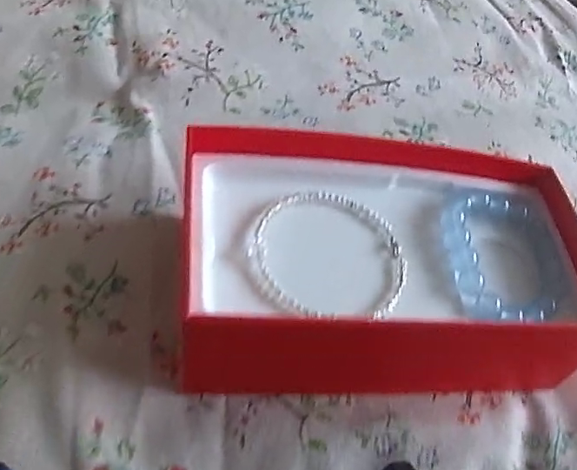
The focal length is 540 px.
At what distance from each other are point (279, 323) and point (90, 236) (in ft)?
0.386

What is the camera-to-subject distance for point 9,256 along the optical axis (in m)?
0.215

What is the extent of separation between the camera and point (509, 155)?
1.049ft

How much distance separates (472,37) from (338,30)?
0.118m

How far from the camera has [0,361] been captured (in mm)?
182

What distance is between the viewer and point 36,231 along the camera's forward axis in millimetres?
225

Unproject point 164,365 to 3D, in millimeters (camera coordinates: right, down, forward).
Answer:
(-49, 52, 205)

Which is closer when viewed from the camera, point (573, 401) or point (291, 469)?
point (291, 469)

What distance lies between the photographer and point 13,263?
0.213m

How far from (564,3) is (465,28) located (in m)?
0.216

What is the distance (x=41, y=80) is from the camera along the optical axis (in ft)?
0.988

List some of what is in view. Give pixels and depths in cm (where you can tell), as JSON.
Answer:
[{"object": "red box", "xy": [389, 353], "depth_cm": 18.2}, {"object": "silver bead bracelet", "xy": [328, 265]}, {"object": "blue bead bracelet", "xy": [497, 263]}]

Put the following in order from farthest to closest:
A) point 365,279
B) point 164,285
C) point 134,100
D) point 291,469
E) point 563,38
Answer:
point 563,38, point 134,100, point 164,285, point 365,279, point 291,469

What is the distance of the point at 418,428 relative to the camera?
20.0 cm

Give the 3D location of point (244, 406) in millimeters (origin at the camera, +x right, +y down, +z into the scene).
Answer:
(-16, 65, 198)

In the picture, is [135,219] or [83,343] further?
[135,219]

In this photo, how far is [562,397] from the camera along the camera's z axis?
22.5cm

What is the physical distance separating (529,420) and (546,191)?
111 mm
